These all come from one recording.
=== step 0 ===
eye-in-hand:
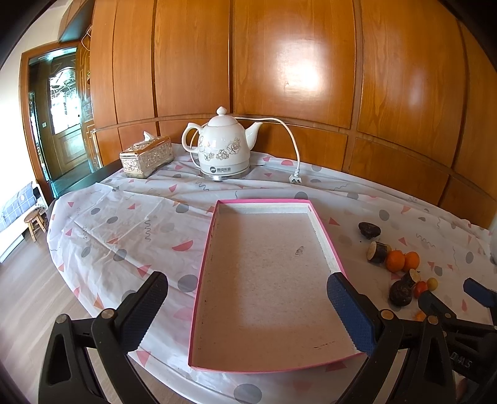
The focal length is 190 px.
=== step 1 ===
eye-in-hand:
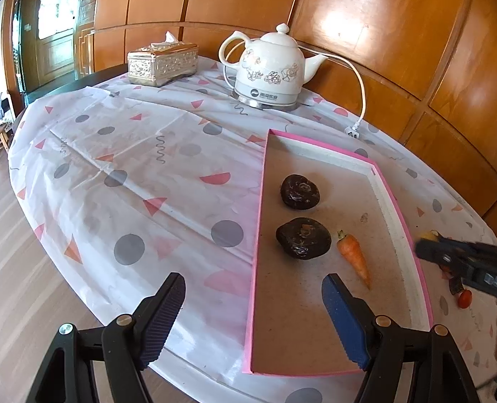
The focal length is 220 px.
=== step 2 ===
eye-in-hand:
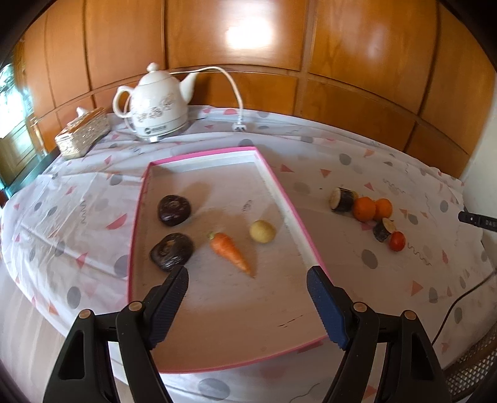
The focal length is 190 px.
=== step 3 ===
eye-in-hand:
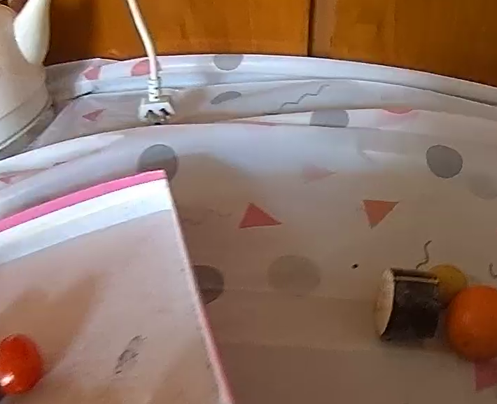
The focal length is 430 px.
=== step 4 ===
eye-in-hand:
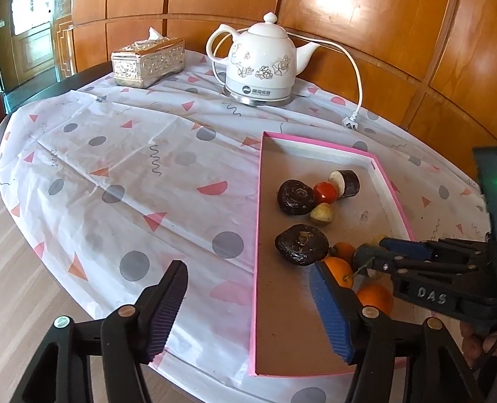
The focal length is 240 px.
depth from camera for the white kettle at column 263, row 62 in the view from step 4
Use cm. 39.0 cm
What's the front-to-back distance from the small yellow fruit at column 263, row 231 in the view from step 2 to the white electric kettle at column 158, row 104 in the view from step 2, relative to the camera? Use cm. 13.2 cm
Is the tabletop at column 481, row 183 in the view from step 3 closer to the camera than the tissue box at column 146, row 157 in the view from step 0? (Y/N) Y
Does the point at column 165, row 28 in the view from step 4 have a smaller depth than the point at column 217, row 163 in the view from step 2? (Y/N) N
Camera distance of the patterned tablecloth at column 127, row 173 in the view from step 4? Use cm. 27.7 cm
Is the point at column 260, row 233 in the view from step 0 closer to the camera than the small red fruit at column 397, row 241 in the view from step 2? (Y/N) N
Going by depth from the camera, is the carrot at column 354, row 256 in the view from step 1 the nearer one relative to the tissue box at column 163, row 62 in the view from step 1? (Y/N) Y
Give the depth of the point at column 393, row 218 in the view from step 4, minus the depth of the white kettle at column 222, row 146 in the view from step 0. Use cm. -19.5 cm
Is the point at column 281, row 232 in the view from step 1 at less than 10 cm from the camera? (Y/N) N
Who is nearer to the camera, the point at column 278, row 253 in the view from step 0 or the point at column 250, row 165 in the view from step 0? the point at column 278, row 253 in the view from step 0
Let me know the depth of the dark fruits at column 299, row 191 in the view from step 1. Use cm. 23.4 cm
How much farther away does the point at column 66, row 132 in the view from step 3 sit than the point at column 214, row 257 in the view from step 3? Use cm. 15.3 cm
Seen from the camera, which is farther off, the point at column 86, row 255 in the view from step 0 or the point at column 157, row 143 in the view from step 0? the point at column 157, row 143 in the view from step 0
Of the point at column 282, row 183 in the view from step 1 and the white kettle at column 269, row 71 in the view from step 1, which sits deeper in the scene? the white kettle at column 269, row 71 in the view from step 1
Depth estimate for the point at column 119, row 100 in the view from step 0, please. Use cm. 71.6 cm
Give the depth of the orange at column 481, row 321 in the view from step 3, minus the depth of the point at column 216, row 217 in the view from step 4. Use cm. -7.1 cm
